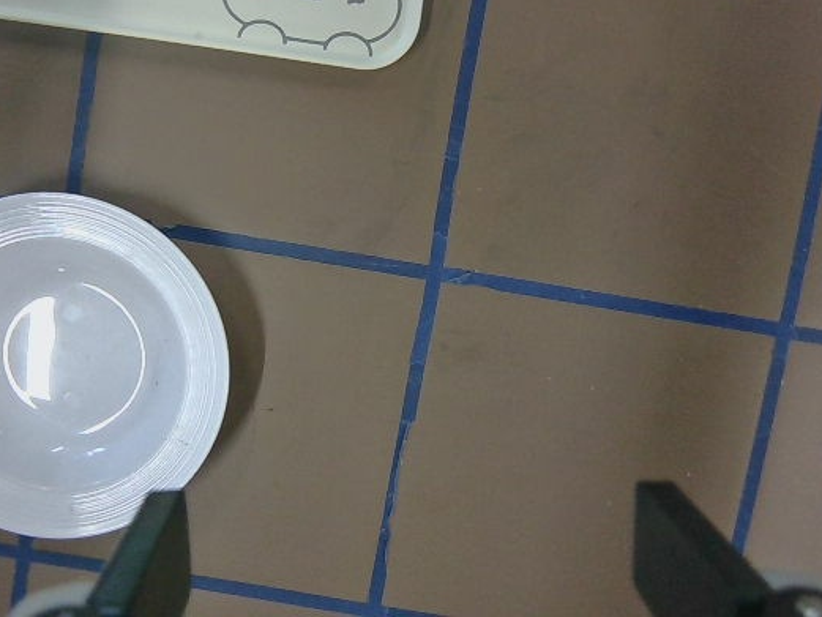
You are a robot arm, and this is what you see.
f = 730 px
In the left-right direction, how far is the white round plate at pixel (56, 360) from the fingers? 21.2 centimetres to the left.
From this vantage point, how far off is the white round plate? 49.0 centimetres.
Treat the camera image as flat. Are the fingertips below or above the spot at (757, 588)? Above.
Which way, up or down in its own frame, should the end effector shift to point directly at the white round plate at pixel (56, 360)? Down.
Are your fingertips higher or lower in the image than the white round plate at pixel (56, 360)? Lower.
